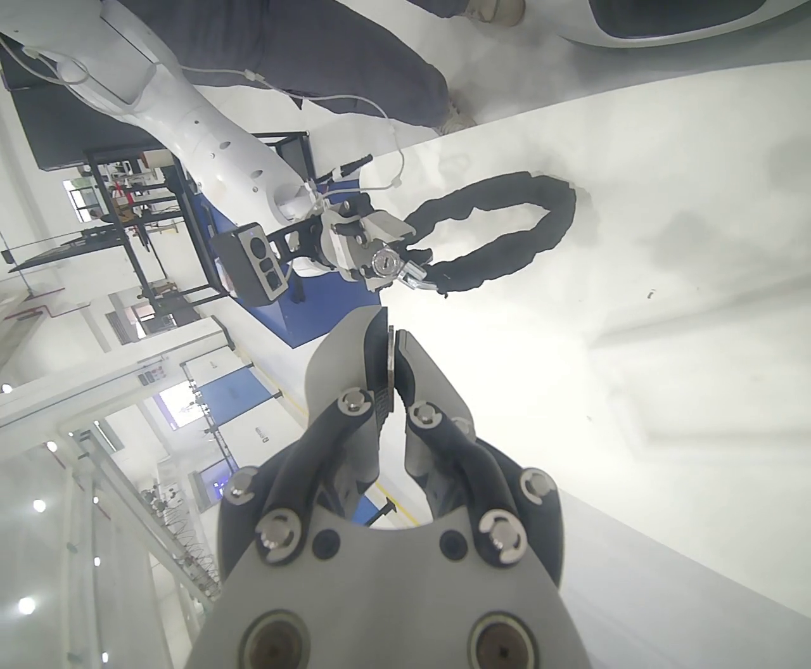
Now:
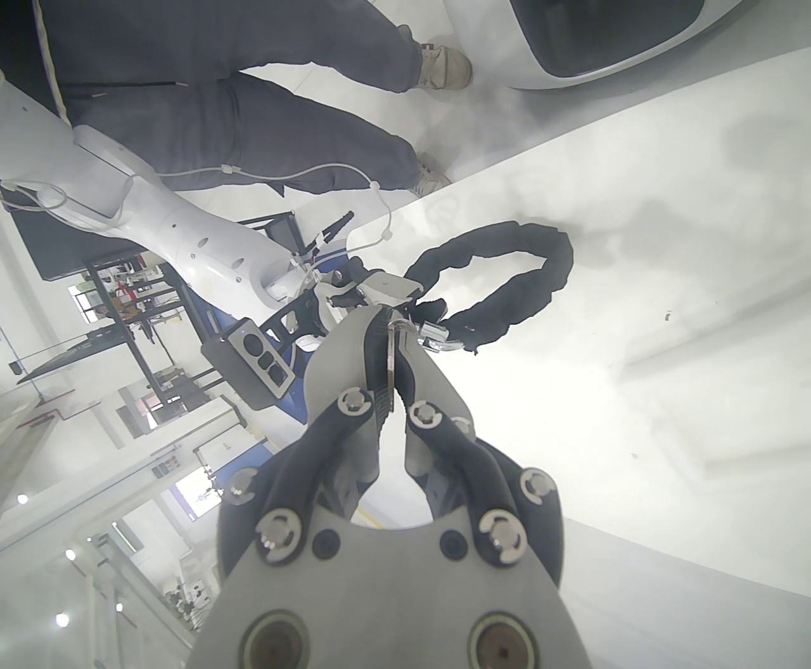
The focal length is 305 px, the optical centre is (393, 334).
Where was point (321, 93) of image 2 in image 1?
[358, 3]
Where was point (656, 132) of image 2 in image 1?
[682, 110]
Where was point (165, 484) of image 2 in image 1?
[149, 392]
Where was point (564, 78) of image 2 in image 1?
[615, 38]
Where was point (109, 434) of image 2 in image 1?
[97, 336]
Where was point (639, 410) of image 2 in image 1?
[602, 378]
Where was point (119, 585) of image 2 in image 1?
[97, 478]
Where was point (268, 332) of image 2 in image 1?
[272, 243]
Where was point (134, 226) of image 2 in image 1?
[152, 116]
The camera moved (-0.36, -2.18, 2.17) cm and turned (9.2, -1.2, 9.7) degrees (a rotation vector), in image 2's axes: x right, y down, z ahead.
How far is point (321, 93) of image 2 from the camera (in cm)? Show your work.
Match in image 1: (358, 3)
Lens distortion: too large to triangulate
Depth by eye ≈ 128.8 cm
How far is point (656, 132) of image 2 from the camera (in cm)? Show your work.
Match in image 1: (682, 110)
Lens distortion: too large to triangulate
Depth by eye ≈ 25.5 cm
